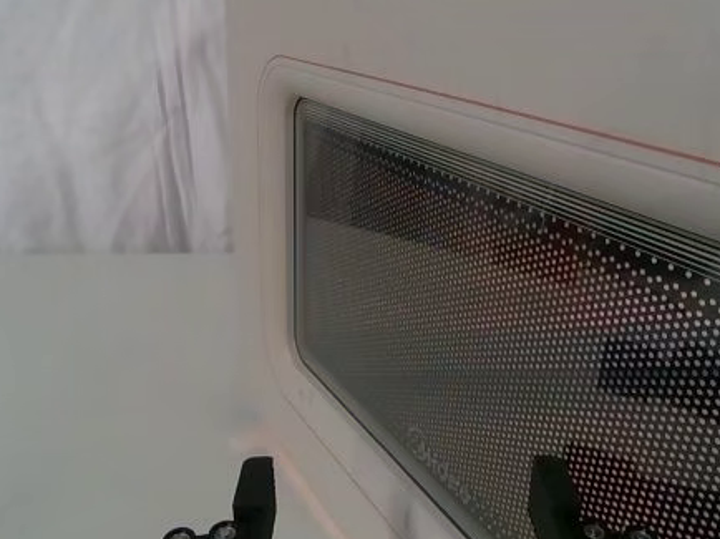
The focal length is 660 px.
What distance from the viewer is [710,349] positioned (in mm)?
154

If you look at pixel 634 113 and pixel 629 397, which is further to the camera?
pixel 629 397

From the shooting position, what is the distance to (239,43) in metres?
0.302

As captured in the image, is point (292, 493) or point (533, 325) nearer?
point (533, 325)

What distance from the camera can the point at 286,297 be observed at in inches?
12.63

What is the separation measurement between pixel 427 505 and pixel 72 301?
0.399m

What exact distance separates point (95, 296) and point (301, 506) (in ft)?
1.001

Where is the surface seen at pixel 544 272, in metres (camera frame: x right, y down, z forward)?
(0.051, 0.001, 0.181)

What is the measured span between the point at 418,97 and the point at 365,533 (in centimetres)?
19.2

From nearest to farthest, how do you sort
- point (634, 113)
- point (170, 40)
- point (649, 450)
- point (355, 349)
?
point (634, 113) → point (649, 450) → point (355, 349) → point (170, 40)

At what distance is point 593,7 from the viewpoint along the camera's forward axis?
0.468 ft

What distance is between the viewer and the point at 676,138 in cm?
13.1

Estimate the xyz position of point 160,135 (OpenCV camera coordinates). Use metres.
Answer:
(-0.199, -0.134, 0.654)

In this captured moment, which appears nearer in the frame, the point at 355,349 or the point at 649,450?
the point at 649,450

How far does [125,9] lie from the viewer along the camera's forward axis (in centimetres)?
61.0

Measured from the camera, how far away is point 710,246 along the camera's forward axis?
14.9 centimetres

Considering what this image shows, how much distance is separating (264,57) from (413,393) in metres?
0.156

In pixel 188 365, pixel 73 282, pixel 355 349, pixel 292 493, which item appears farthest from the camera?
pixel 73 282

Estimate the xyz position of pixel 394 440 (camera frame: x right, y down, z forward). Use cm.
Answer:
(1.3, 6.7, 26.1)

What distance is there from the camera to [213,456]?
14.58 inches

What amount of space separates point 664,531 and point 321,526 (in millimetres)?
193

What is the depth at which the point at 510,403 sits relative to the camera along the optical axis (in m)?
0.199

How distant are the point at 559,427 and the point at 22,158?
0.627 metres
